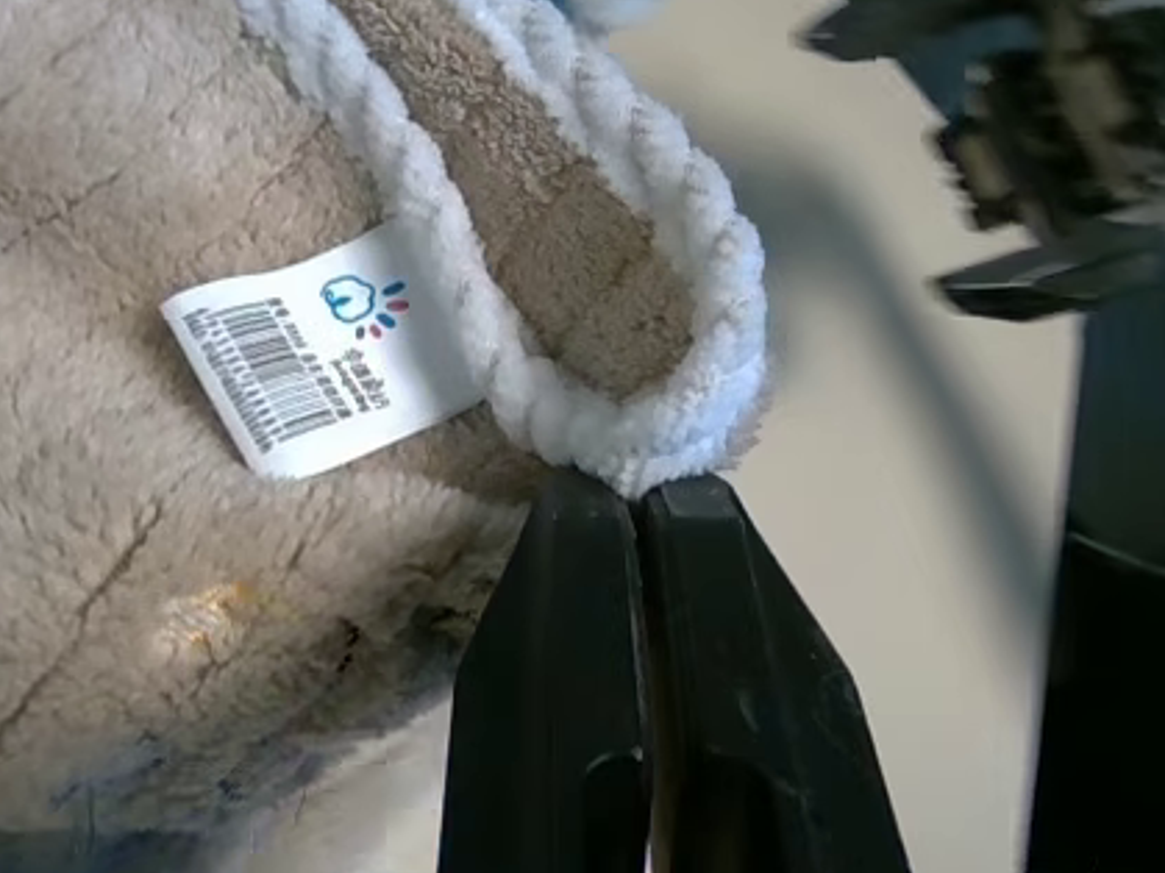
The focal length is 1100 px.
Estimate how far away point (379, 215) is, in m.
0.18
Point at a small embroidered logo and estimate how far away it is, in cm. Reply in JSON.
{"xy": [357, 301], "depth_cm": 17.5}
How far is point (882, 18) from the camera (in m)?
0.32
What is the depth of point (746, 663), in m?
0.12
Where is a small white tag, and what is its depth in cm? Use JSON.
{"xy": [326, 362], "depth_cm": 17.3}
